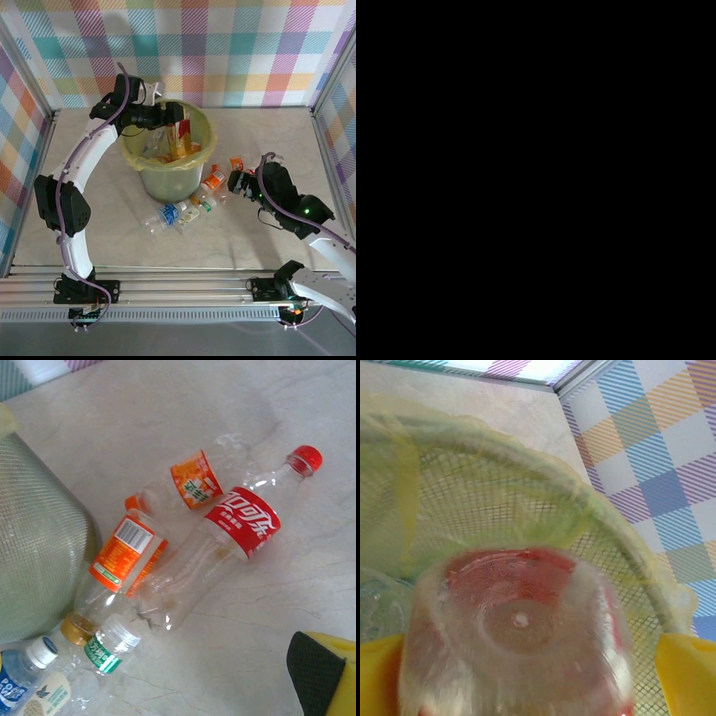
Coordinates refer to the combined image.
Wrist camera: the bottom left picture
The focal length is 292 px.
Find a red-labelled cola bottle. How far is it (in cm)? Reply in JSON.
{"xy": [242, 524], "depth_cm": 27.1}
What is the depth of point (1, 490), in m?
0.211
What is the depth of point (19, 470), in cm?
23.9
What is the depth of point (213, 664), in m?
0.290
